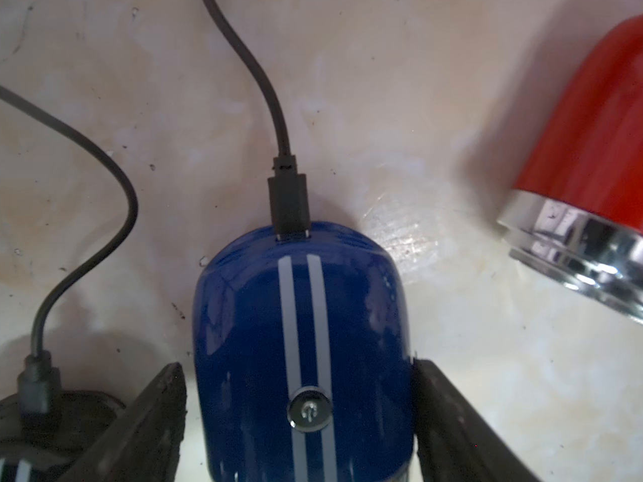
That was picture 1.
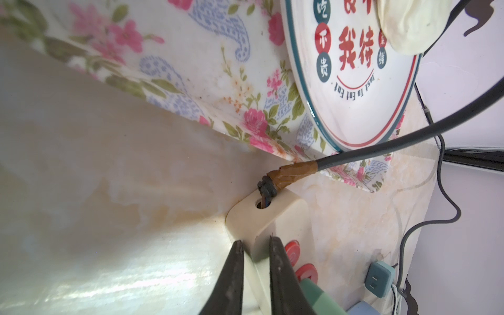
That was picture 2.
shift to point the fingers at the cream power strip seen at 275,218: right 0.5 inches, up 0.6 inches
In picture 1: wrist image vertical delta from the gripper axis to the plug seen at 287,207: up 1.8 inches
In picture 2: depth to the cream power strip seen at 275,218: 3.7 inches
